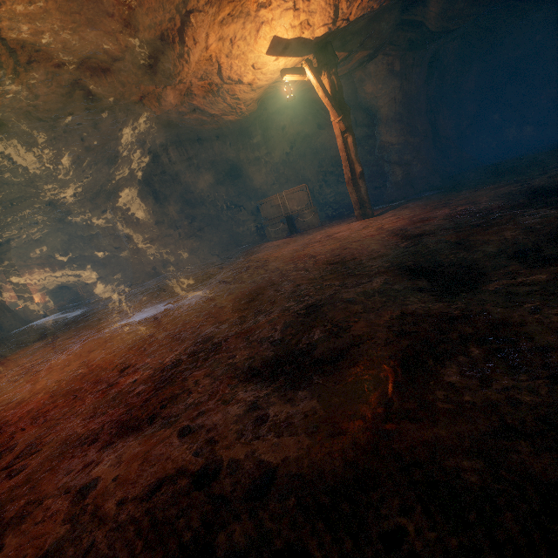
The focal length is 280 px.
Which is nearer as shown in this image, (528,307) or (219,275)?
(528,307)

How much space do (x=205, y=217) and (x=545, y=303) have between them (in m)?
14.2

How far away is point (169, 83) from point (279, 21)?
2.80 metres

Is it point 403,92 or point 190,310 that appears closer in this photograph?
point 190,310

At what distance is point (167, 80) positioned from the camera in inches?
253

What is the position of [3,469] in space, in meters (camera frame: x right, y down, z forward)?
(-1.83, 1.27, 1.85)

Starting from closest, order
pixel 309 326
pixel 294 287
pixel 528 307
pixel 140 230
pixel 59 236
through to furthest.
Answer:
1. pixel 528 307
2. pixel 309 326
3. pixel 294 287
4. pixel 140 230
5. pixel 59 236

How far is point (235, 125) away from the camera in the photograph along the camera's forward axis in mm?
12219

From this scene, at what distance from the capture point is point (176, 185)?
43.9 ft

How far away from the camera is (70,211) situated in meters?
13.7

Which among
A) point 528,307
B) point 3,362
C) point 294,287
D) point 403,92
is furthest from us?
point 403,92

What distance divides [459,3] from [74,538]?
40.2ft

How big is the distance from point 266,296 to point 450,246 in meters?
2.25

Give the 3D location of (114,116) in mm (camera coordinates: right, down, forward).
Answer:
(-4832, -4781, 8203)

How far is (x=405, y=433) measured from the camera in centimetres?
108

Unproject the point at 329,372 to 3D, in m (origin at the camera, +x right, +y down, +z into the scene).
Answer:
(0.30, 0.56, 1.67)

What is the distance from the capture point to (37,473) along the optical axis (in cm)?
167

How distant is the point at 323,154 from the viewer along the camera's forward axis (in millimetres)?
13328

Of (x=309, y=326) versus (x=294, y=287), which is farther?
(x=294, y=287)

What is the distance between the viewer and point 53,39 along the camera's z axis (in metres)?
4.96

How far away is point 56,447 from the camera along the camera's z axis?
6.12ft

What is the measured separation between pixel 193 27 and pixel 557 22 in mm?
14982

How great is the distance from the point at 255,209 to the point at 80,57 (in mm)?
9935
